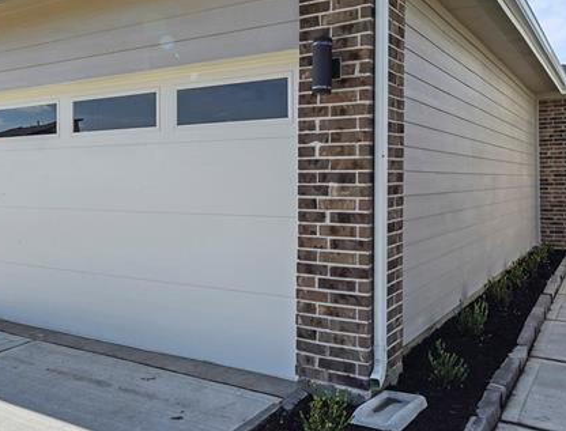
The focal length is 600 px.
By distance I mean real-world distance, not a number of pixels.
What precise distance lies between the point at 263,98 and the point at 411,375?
2238mm

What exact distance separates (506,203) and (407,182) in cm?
494

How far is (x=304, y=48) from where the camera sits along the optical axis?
13.1 feet

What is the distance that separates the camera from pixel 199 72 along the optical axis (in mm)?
4532

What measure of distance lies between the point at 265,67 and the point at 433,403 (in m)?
2.52

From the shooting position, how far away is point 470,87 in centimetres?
656

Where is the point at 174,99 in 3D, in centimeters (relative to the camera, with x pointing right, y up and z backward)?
(-88, 95, -469)

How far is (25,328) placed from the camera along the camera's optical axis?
5798mm

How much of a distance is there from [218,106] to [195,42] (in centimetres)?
52

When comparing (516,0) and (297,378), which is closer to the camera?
(297,378)

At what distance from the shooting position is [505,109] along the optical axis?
8635 millimetres

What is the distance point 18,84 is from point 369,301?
13.1 feet

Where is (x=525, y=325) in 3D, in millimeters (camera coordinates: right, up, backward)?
(2299, -1017, -5886)

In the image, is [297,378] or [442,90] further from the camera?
[442,90]

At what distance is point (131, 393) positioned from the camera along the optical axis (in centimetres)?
418

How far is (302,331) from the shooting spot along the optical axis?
4198 mm

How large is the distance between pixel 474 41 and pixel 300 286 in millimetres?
4045

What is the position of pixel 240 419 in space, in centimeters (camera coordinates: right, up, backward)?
(-27, -123, -376)

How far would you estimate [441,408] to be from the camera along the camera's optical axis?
384cm

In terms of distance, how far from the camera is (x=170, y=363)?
4739 mm
